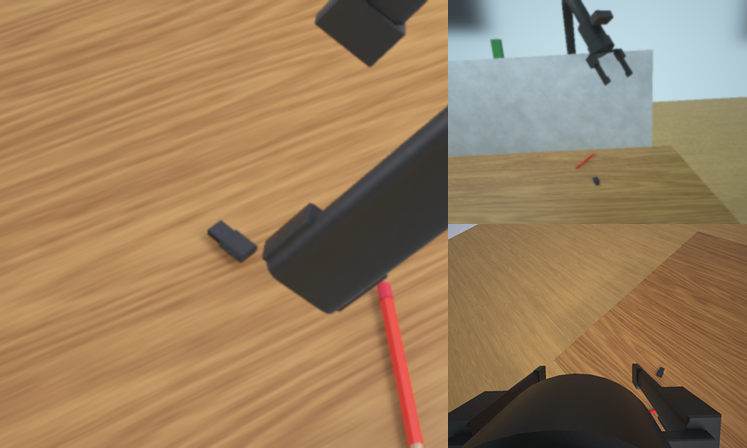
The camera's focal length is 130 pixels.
Figure out the depth difference between the surface at [503, 271] and the closer plug near [660, 372]
Use cm.
159.9cm

The surface at [698, 313] is less than 30cm from camera, true? Write 1 for yes and 0 for no.
0

For this image, determine the depth of the surface at [580, 234]. Use cm.
216.5cm

between the surface at [656, 299] and the surface at [712, 354] which is further from camera
The surface at [656, 299]

